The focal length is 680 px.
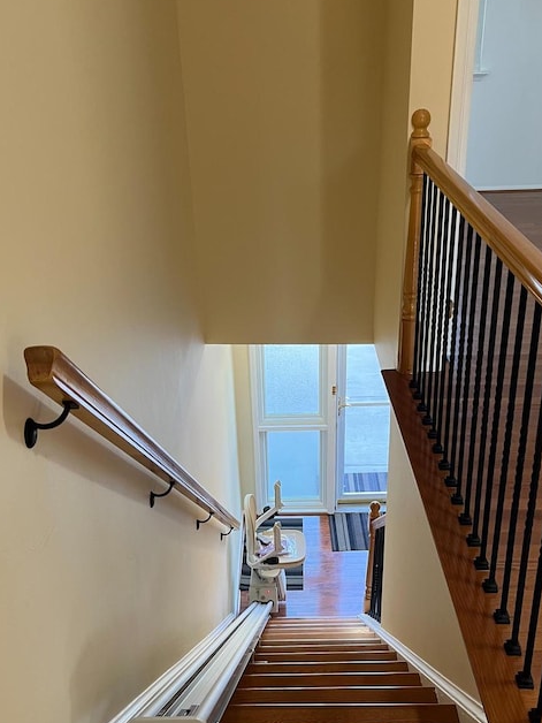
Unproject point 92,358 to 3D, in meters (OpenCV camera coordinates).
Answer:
(-0.48, -0.01, 1.85)

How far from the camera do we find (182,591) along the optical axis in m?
3.14

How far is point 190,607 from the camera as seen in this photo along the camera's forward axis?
334 centimetres

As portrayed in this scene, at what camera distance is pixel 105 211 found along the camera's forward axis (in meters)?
2.05

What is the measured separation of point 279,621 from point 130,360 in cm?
393

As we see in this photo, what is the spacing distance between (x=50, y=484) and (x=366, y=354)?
19.3ft

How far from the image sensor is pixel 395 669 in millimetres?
2909

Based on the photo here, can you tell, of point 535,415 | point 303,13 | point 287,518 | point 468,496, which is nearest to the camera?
point 468,496

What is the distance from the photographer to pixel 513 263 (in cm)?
151

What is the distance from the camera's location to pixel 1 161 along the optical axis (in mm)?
1281

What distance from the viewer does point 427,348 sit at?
9.37ft

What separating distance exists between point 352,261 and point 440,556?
224cm

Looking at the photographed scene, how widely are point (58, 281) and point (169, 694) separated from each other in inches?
52.3

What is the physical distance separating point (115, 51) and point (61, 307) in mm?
1101

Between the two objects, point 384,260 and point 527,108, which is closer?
point 384,260

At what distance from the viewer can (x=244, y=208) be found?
3.84 m

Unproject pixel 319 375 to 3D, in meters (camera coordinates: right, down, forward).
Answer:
(0.50, 0.15, 7.03)

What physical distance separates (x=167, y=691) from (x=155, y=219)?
71.2 inches

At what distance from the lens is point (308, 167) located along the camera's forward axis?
3741 millimetres

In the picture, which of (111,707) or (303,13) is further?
(303,13)

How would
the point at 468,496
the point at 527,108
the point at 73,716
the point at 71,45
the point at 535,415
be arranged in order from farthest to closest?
1. the point at 527,108
2. the point at 535,415
3. the point at 468,496
4. the point at 71,45
5. the point at 73,716

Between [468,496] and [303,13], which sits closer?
[468,496]

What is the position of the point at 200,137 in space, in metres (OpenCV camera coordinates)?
(-0.37, -1.19, 3.68)
